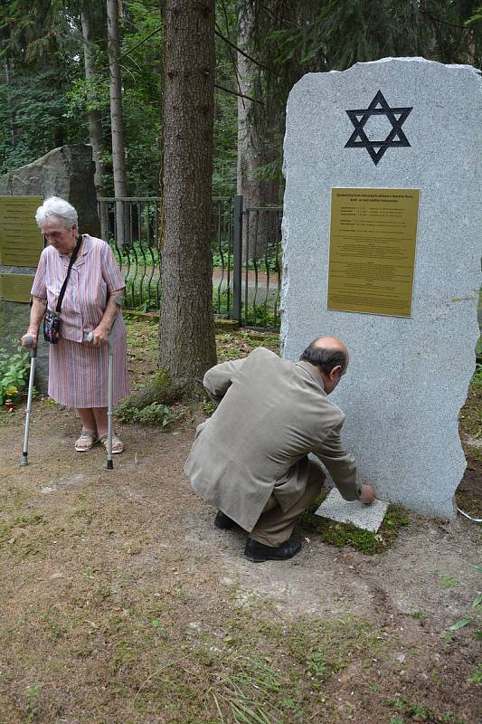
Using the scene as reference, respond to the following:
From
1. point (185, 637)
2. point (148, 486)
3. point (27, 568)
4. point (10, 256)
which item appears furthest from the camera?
point (10, 256)

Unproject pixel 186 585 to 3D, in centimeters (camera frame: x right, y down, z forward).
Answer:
(-27, 112, 309)

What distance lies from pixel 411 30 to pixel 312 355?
4311 mm

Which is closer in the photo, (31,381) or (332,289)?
(332,289)

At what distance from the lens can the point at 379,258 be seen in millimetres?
3561

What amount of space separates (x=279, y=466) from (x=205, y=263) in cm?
265

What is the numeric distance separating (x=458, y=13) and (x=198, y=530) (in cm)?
582

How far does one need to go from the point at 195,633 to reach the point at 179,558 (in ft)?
2.01

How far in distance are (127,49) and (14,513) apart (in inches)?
624

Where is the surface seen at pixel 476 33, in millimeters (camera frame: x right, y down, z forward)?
(2396, -3341, 6281)

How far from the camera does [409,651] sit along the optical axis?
2650mm

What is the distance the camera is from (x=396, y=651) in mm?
2648

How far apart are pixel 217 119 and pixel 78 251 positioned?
802 inches

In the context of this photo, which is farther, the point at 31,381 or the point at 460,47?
the point at 460,47

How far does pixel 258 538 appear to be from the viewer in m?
3.30

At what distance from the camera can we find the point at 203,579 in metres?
3.14

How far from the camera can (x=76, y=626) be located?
2.80 metres

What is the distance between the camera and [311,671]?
2.54 meters

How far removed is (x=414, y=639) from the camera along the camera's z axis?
2725 mm

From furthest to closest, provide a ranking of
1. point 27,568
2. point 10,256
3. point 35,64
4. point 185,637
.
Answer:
point 35,64 → point 10,256 → point 27,568 → point 185,637

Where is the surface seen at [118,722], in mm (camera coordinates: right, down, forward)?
(-462, 1353, 2314)

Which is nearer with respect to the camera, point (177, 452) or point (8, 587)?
point (8, 587)

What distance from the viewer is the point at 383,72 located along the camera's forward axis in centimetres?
335
